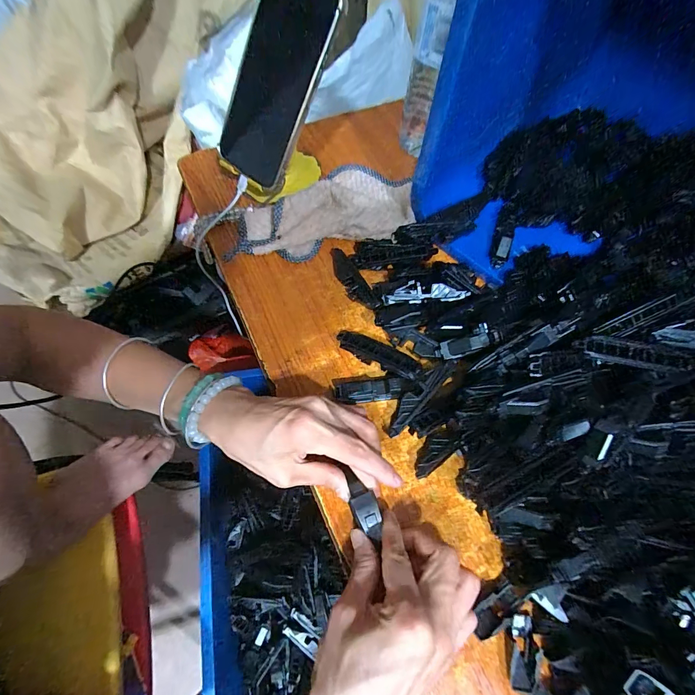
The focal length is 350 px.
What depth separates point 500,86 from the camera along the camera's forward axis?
0.333 m

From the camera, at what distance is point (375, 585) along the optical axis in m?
0.218

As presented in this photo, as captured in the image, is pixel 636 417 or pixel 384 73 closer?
pixel 636 417

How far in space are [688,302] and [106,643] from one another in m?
0.665

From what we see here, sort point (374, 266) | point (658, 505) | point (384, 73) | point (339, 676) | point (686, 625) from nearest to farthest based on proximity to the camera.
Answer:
1. point (339, 676)
2. point (686, 625)
3. point (658, 505)
4. point (374, 266)
5. point (384, 73)

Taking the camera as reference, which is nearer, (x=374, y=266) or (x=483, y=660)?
(x=483, y=660)

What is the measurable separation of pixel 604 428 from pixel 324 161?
42.4cm

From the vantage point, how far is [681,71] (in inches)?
15.69

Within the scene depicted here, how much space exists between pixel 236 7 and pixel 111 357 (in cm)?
71.4

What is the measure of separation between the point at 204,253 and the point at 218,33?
50.6 cm

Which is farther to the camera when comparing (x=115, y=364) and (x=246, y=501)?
(x=246, y=501)

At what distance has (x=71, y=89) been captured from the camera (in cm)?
61.3

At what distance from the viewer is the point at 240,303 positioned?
34.7 centimetres

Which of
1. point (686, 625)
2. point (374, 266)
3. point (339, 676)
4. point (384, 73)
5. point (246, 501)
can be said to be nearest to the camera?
point (339, 676)

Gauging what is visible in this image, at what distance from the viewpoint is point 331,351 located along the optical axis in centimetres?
32.8

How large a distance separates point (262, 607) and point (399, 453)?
428 mm

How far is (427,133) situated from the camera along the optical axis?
314 millimetres

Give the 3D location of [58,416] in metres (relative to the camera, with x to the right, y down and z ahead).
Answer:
(-0.691, 0.166, 0.845)

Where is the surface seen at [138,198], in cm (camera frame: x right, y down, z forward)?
(-44.4, -31.7, 74.9)

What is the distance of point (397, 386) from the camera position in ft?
0.984

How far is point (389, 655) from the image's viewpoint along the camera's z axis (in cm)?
18.0

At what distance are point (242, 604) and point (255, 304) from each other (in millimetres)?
479

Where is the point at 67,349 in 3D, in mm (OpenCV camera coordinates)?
(-220, 2, 278)
